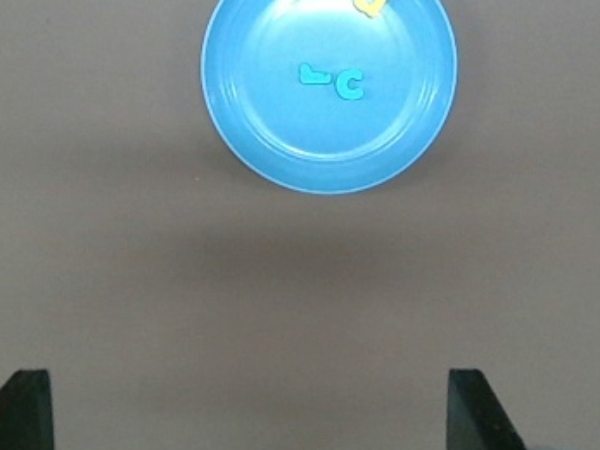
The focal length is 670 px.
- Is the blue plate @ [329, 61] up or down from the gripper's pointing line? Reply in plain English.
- You'd move up.
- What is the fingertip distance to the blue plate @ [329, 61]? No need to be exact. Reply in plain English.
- roughly 0.39 m
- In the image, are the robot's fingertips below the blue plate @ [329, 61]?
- Yes.
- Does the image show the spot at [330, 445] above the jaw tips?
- No.
